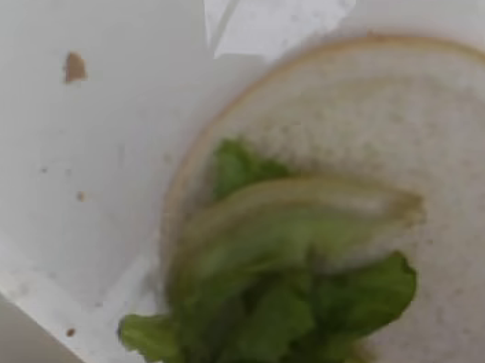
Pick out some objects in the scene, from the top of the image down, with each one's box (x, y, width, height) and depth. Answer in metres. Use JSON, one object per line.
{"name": "brown crumb", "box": [65, 52, 23, 32], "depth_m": 0.145}
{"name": "green lettuce leaf", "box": [214, 140, 76, 61], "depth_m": 0.134}
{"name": "green lettuce leaf", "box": [313, 252, 103, 88], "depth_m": 0.133}

